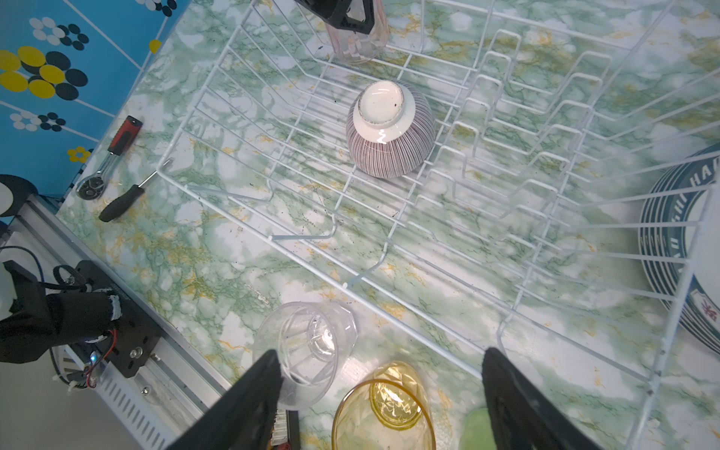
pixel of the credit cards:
No credit cards visible.
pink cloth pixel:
No pink cloth in this image.
upturned purple-striped bowl position in the image:
column 389, row 132
